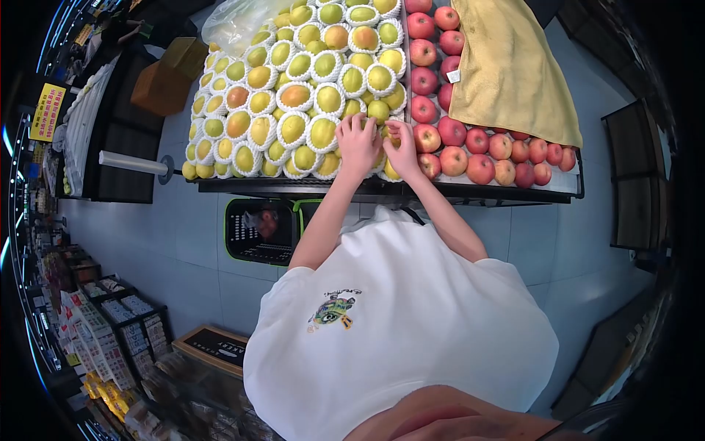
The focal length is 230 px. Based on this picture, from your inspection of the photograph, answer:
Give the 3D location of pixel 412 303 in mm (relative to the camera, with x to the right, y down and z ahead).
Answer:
(90, 122, 259)

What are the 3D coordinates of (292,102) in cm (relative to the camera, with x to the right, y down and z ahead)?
(-12.2, -26.5, 51.8)

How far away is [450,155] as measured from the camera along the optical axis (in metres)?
0.54

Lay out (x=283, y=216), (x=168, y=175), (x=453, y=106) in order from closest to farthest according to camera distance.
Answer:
1. (x=453, y=106)
2. (x=168, y=175)
3. (x=283, y=216)

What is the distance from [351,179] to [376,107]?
0.694ft

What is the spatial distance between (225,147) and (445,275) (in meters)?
0.64

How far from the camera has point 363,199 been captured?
144.1cm

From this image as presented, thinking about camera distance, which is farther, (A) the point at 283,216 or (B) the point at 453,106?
(A) the point at 283,216

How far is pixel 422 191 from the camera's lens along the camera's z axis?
486 mm

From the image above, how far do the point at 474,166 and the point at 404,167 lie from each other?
0.23 m

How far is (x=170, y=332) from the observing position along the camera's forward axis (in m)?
1.65

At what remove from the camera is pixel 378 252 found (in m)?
0.39

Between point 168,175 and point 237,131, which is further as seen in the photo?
point 168,175

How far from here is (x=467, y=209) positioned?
6.394 ft

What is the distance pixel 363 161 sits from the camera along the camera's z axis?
0.48 meters

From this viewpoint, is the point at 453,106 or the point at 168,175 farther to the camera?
the point at 168,175

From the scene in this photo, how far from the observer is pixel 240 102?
0.54 meters

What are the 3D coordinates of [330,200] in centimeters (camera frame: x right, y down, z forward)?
(-2.2, -1.5, 48.0)

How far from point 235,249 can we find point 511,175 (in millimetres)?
1408

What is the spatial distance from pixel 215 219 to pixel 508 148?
1974 millimetres

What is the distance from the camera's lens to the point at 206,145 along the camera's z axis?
1.950 feet

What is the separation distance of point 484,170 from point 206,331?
7.006ft

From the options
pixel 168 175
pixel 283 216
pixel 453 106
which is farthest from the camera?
pixel 283 216
